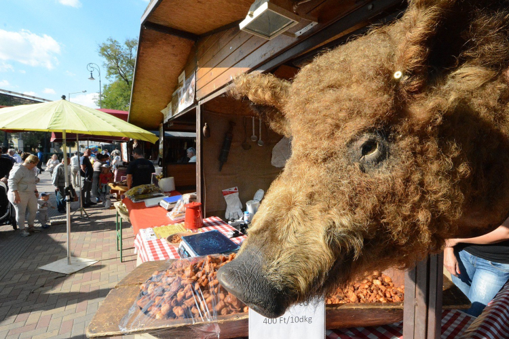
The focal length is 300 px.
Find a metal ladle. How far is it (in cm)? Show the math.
Location: (246, 135)
Endpoints: (245, 116), (246, 150)
Size in pixels = sqrt((246 - 245)^2 + (150 - 116)^2) = 34 px
Physical size: about 29.2 cm
Depth = focal length * physical size / size in pixels = 300 * 29.2 / 34 = 257.6 cm
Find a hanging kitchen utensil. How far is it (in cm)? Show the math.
Location: (226, 146)
Endpoints: (219, 171), (233, 121)
Size in pixels = sqrt((233 - 219)^2 + (171 - 121)^2) = 52 px
Physical size: about 42.7 cm
Depth = focal length * physical size / size in pixels = 300 * 42.7 / 52 = 246.3 cm
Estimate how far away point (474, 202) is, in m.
0.779
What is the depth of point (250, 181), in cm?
271.4
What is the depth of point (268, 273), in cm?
67.1
